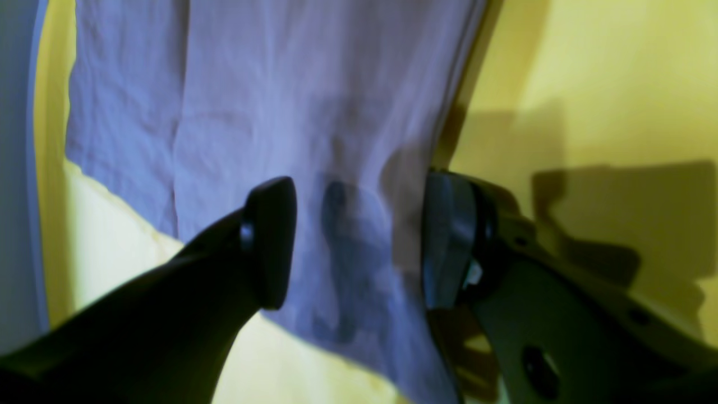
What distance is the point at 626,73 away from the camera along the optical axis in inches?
3.17

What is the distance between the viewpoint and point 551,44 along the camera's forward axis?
0.087m

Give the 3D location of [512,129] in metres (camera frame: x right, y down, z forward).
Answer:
(0.047, -0.024, 0.097)

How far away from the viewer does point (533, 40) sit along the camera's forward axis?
8.9 cm

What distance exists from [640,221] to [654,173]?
14 millimetres

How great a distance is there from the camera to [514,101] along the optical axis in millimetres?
95

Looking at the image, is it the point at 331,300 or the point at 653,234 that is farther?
the point at 331,300

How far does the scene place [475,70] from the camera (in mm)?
98

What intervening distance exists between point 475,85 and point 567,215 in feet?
0.166

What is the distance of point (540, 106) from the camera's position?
0.092m

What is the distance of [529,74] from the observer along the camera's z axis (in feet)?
0.300

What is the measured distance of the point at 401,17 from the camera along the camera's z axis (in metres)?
0.105

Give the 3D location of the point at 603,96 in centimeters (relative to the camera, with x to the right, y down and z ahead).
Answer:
(6.7, -3.0, 8.4)

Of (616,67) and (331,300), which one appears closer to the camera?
(616,67)

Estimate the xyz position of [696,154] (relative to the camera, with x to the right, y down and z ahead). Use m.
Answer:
(0.087, -0.013, 0.078)

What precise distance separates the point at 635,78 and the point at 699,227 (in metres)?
0.044

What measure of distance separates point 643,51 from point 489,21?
4.1 centimetres

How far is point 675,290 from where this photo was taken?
8.8 centimetres

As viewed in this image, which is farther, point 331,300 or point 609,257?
point 331,300

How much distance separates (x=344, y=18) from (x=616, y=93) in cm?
9.2

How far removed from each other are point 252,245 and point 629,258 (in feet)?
0.362
